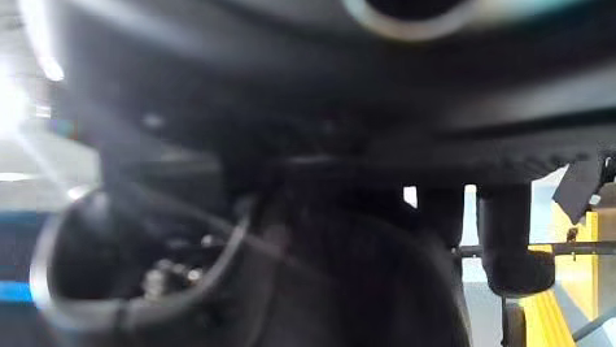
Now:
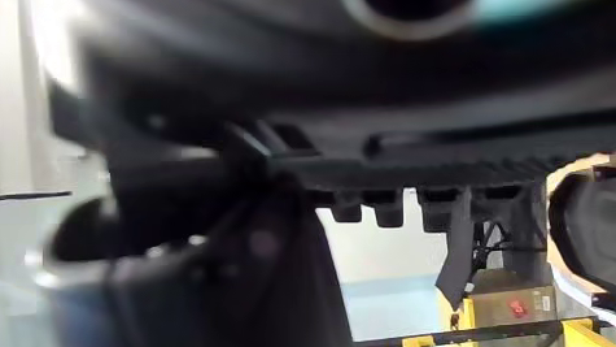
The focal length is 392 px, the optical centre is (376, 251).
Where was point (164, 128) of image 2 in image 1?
on the gripper
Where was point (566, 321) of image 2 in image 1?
out of view
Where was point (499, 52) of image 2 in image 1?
on the gripper
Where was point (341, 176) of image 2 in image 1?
on the gripper
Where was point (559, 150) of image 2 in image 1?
on the gripper
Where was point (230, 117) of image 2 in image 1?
on the gripper
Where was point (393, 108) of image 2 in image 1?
on the gripper
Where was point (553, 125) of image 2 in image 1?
on the gripper
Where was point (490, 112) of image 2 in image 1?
on the gripper
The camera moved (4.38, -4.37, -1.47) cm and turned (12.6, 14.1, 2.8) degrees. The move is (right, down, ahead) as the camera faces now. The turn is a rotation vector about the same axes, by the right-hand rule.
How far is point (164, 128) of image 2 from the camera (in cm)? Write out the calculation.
Same point in image 1: it moves with the camera, so can't triangulate
Depth: about 6.1 cm
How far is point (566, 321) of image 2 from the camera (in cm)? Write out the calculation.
Same point in image 1: out of view, so can't triangulate
Depth: about 119.5 cm
